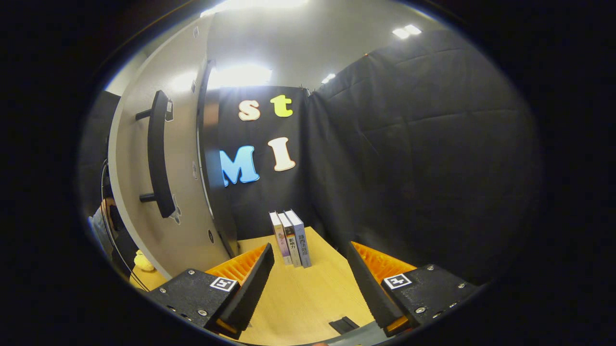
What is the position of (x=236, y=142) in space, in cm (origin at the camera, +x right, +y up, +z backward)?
(-52.6, 28.5, -101.6)

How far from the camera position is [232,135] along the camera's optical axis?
1009 millimetres

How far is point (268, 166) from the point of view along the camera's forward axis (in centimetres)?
108.0

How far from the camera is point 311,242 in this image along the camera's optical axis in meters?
0.698

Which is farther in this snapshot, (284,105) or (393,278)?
(284,105)

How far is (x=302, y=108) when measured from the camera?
1.259m

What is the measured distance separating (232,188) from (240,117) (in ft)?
2.016

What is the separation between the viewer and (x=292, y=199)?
3.583 feet

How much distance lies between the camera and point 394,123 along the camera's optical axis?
0.589m

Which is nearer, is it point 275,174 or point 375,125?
point 375,125

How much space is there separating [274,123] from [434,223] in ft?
4.149

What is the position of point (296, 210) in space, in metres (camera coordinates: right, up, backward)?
(-0.090, -0.277, -1.089)

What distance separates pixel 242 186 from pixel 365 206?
808 mm

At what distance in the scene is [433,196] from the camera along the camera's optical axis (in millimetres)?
460

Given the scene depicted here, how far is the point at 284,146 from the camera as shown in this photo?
3.739ft

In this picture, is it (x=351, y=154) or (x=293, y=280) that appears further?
(x=351, y=154)

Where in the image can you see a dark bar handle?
[158,153]

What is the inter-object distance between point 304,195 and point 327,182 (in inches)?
9.01
